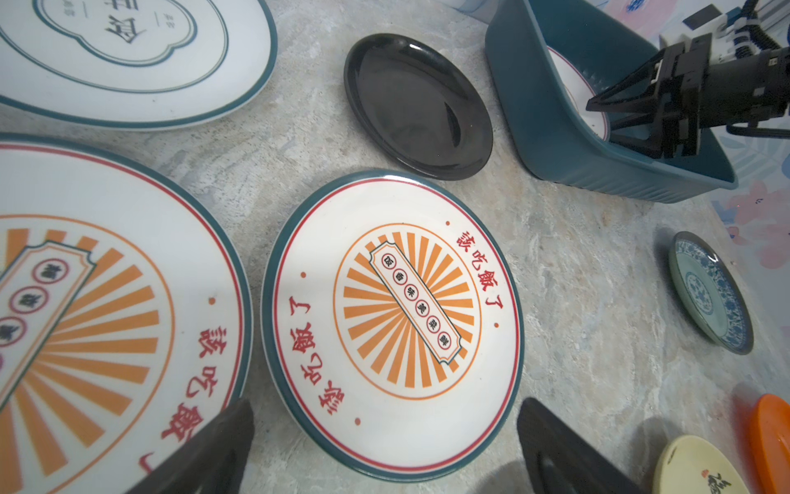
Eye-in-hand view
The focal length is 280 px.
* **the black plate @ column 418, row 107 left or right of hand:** Right
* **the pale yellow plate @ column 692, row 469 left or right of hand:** Right
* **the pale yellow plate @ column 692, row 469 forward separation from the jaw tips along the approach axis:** 7.7 cm
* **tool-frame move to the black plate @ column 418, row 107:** 2.7 cm right / 8.4 cm up / 23.1 cm forward
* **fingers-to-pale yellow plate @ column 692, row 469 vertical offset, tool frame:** 18.9 cm down
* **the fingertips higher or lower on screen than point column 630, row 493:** Higher
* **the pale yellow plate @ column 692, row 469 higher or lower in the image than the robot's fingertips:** Lower
